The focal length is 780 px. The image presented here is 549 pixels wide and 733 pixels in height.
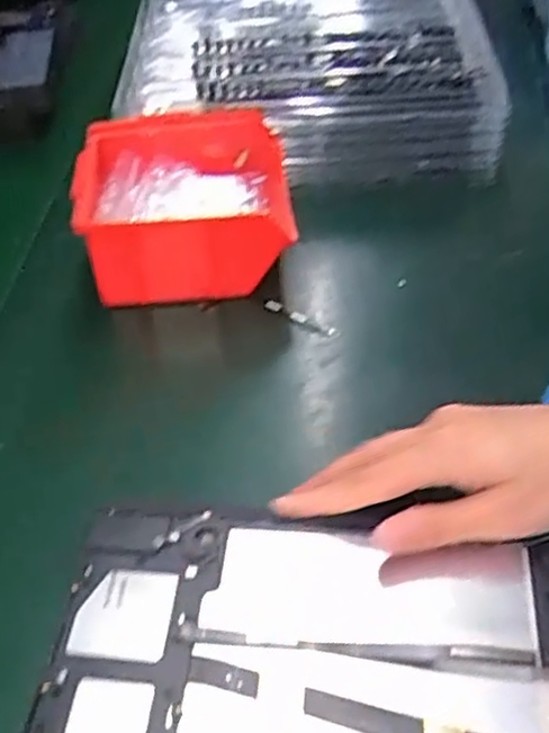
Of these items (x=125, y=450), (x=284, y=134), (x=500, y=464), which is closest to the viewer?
(x=500, y=464)

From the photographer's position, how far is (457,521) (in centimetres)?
33.2

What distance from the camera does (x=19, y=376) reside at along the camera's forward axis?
48.0 cm

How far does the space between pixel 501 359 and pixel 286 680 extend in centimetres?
24.3

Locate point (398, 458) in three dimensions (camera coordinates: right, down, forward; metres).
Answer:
(0.054, 0.041, 0.342)

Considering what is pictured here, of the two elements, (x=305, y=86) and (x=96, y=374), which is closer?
(x=96, y=374)

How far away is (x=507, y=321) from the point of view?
1.666 ft

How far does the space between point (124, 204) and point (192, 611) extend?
29.4cm

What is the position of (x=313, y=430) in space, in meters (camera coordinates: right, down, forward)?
(0.023, 0.040, 0.471)

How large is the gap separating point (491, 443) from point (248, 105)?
33.9 centimetres

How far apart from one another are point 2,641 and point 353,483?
0.185 metres

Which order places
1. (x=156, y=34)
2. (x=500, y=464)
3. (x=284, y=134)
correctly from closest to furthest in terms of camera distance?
1. (x=500, y=464)
2. (x=284, y=134)
3. (x=156, y=34)

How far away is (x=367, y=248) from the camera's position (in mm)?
550

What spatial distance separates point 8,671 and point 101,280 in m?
0.247

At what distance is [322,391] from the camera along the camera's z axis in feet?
1.564

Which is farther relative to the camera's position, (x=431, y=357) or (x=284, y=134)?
(x=284, y=134)

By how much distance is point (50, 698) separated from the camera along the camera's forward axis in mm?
297

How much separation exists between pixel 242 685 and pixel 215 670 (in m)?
0.013

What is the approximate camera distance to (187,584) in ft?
1.093

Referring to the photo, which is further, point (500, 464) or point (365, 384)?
point (365, 384)

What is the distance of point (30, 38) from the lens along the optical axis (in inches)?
31.20

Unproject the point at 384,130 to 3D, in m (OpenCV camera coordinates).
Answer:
(0.076, -0.163, 0.575)

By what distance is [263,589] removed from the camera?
15.06 inches
